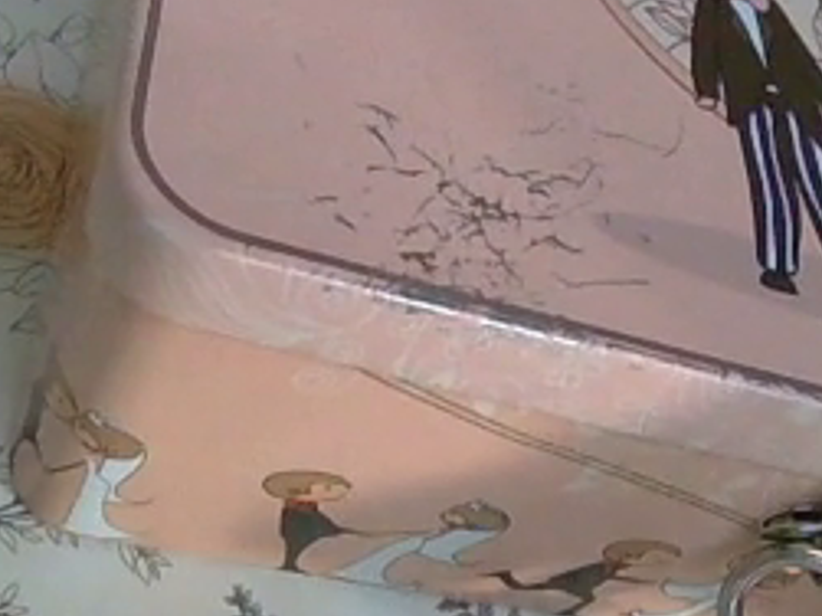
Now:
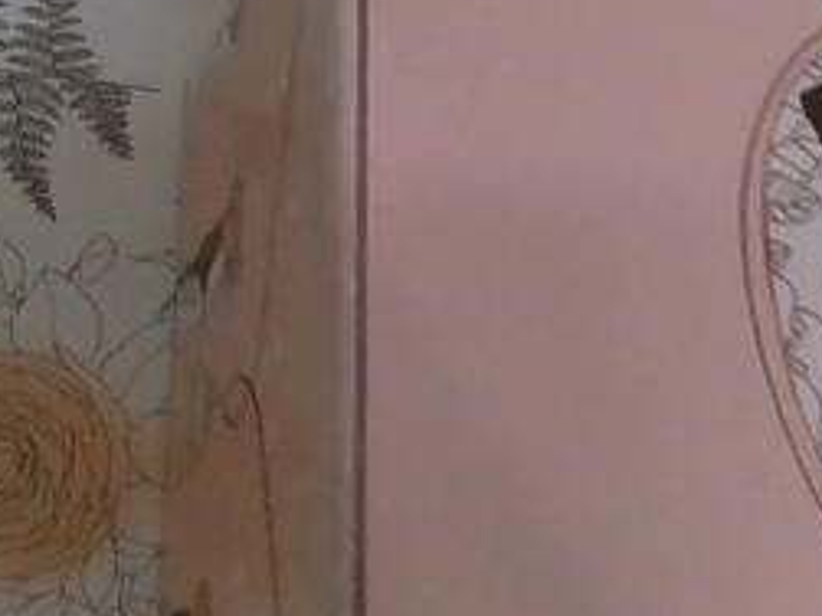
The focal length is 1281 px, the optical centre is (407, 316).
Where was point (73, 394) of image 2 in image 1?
[60, 121]
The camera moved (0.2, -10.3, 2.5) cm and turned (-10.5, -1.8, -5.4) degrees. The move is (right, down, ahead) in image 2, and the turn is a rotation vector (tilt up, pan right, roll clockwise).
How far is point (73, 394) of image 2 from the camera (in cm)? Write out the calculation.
In image 1: (60, 121)
Lens distortion: small
Corrected for the turn = (60, 121) rotated by (10.5, 1.8, 5.4) degrees = (119, -158)
Disparity in y = -158 − 394 = -552 px
Pixels from centre = -158 − 316 = -474 px
Depth = (focal length × move down − pixels from centre × move ahead) ÷ disparity = (1281 × (-10.3) − (-474) × 2.5) ÷ (-552) = (-13194.3 − (-1185)) ÷ (-552) = -12009.3 ÷ (-552) = 21.8 cm
